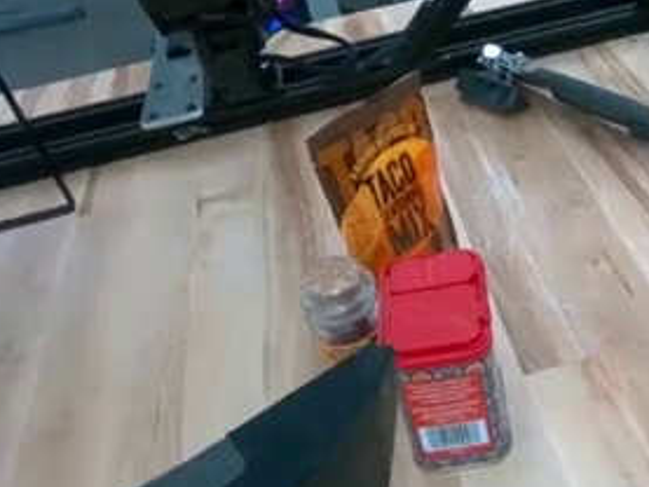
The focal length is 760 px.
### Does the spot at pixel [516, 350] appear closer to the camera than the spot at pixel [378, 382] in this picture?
nope

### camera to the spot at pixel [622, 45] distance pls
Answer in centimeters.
61.5cm

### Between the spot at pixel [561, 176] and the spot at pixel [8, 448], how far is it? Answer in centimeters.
36.5cm

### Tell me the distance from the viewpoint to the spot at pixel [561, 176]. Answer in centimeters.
50.2cm

